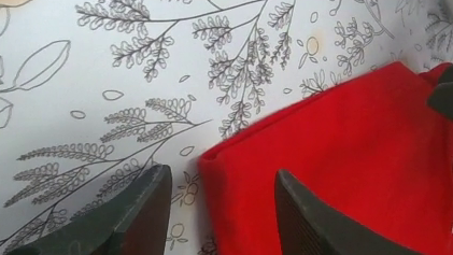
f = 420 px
the red cloth at (366, 143) lateral offset (mm) = 76 right
the red cloth at (366, 143) depth from viewpoint (mm) = 219
